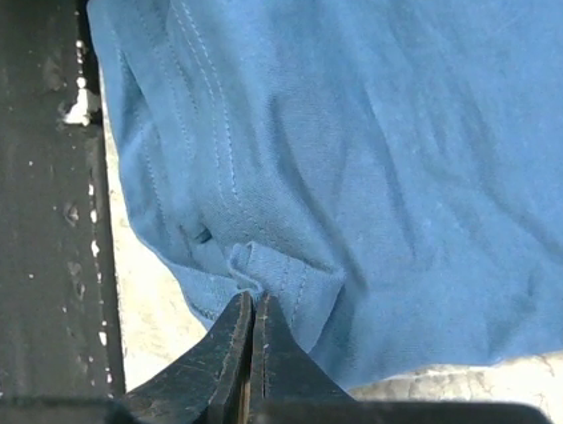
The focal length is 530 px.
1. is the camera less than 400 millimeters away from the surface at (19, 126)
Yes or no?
Yes
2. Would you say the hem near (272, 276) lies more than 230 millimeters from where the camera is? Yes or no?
No
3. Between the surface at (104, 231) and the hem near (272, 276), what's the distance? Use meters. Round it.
0.09 meters
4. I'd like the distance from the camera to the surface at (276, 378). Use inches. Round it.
3 inches
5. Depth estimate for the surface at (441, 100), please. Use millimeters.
179 millimeters
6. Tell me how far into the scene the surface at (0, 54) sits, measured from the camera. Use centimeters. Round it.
23 centimeters
